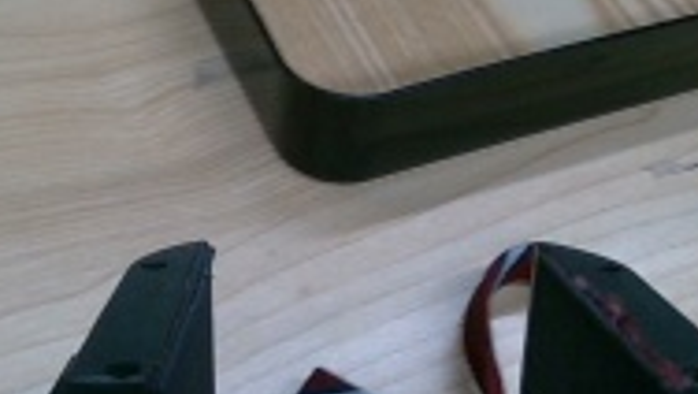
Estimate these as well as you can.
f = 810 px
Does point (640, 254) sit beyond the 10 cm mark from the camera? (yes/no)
Yes
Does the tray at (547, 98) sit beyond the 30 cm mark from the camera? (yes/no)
No
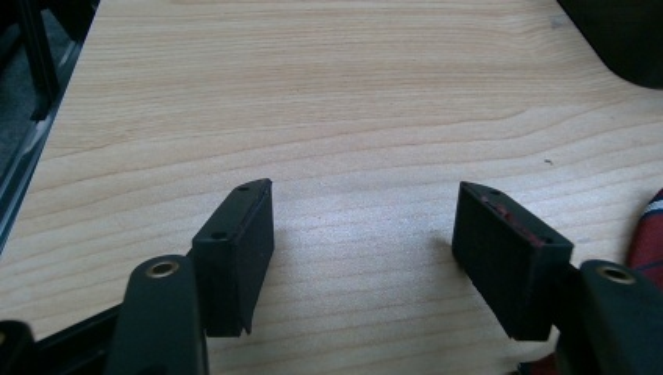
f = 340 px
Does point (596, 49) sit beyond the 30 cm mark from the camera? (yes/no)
No
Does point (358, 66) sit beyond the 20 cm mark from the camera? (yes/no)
No
